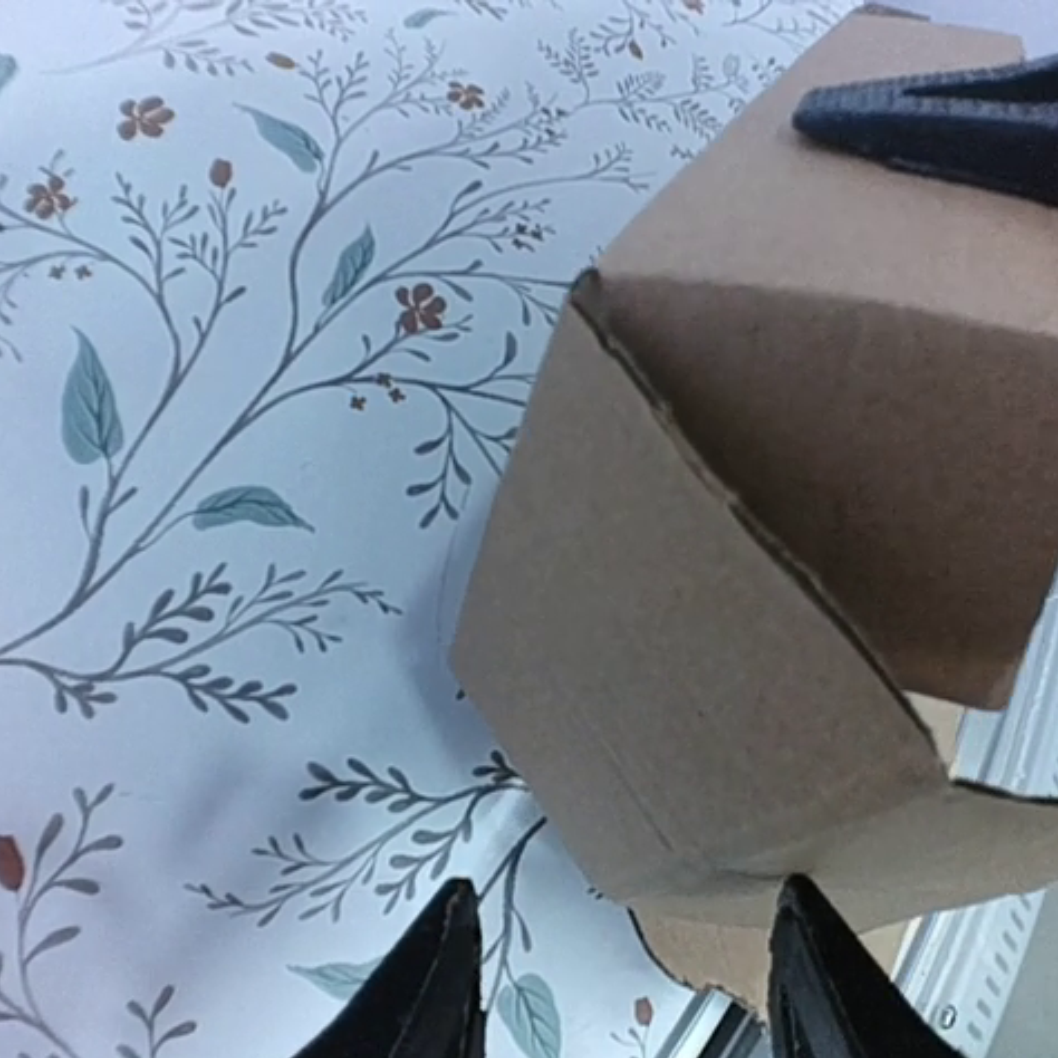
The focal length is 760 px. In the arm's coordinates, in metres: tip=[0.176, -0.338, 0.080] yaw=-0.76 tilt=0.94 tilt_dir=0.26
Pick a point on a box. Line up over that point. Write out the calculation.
Box: at (791, 492)
Spot straight below the gripper: (419, 854)
Error right in the picture: about -0.010 m (measured in the arm's xy plane; from this camera angle, the point appears right of the landing spot)
Error up in the picture: about 0.046 m
Picture right, in the arm's axes = (cos(yaw), sin(yaw)) = (cos(-0.76), sin(-0.76)) = (0.725, -0.689)
Picture up, in the arm's axes = (-sin(yaw), cos(yaw)) = (0.689, 0.725)
Move = error right * picture right + error up * picture up = -0.010 * (0.725, -0.689) + 0.046 * (0.689, 0.725) = (0.024, 0.040) m
New position = tip + move = (0.176, -0.338) + (0.024, 0.040) = (0.200, -0.298) m
Distance to move = sqrt(0.024^2 + 0.040^2) = 0.047 m
Lined up before the move (within 0.02 m)? 0.047 >= 0.02, so no
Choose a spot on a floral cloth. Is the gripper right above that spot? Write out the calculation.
Floral cloth: at (248, 246)
Spot straight below the gripper: (419, 854)
Error right in the picture: about -0.060 m
Error up in the picture: about 0.139 m
Picture right, in the arm's axes = (cos(yaw), sin(yaw)) = (cos(-0.76), sin(-0.76)) = (0.725, -0.689)
Picture up, in the arm's axes = (-sin(yaw), cos(yaw)) = (0.689, 0.725)
Move = error right * picture right + error up * picture up = -0.060 * (0.725, -0.689) + 0.139 * (0.689, 0.725) = (0.052, 0.142) m
New position = tip + move = (0.176, -0.338) + (0.052, 0.142) = (0.228, -0.196) m
Distance to move = sqrt(0.052^2 + 0.142^2) = 0.151 m
Lined up (within 0.02 m)? 0.151 >= 0.02, so no
